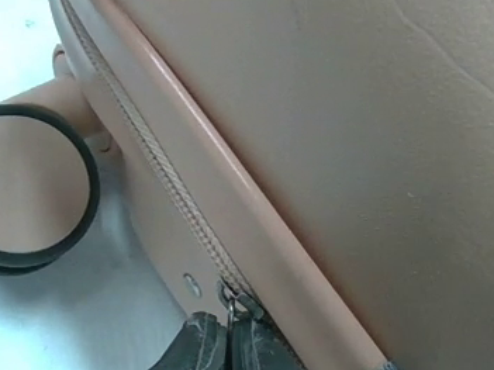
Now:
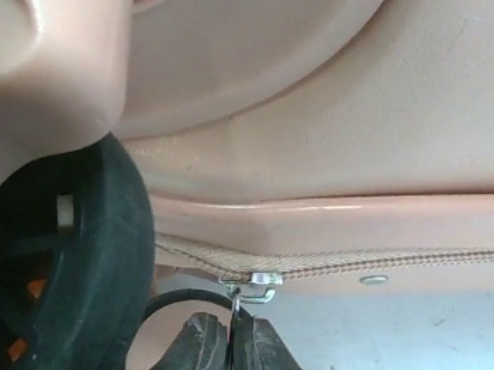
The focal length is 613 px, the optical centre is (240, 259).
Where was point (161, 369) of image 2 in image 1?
on the gripper
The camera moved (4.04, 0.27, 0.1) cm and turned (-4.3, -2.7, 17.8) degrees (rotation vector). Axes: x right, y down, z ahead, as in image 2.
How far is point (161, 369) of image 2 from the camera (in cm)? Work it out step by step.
Match in image 1: it moves with the camera, so can't triangulate
Depth by eye ≈ 10.8 cm
